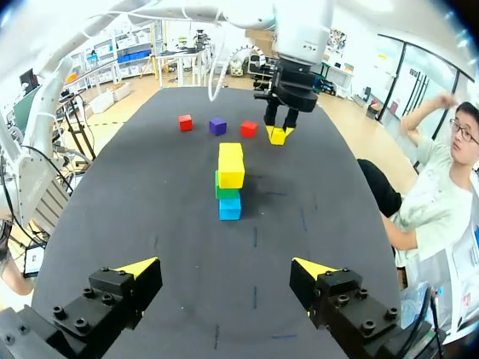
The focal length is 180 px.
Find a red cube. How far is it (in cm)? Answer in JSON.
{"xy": [186, 122], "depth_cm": 40.3}
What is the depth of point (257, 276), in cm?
22.3
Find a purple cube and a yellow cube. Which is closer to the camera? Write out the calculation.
Purple cube: pixel (218, 124), depth ≈ 38.9 cm
Yellow cube: pixel (231, 170), depth ≈ 21.4 cm
Compare the depths: 21.4 < 38.9
Closer to the camera: yellow cube
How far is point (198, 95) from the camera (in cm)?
57.5
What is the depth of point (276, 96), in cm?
31.2
